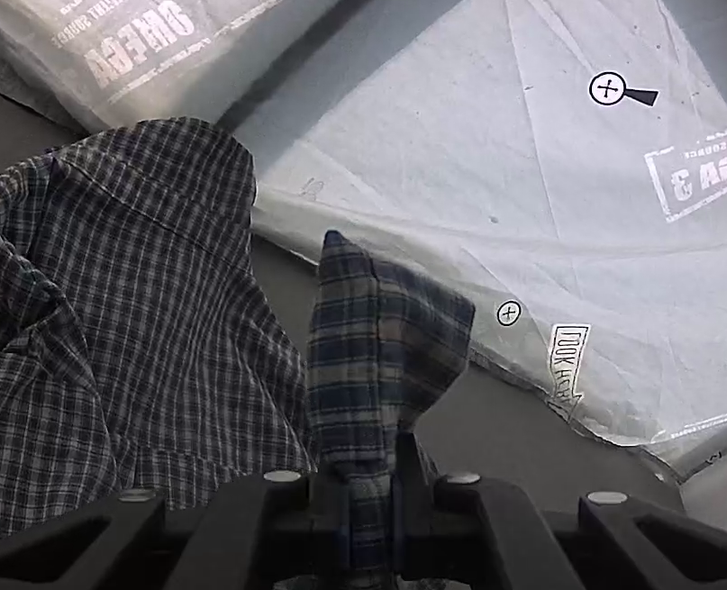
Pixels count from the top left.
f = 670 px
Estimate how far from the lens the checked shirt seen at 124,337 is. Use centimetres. That's 36.7 centimetres.
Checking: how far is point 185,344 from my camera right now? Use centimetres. 41.3 centimetres.
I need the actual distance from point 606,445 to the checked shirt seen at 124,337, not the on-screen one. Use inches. My estimate is 26.9 inches.
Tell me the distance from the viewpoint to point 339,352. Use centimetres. About 13.0 centimetres from the camera.
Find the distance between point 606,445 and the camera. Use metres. Roughly 0.839 metres.
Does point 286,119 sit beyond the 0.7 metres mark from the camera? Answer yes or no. No.
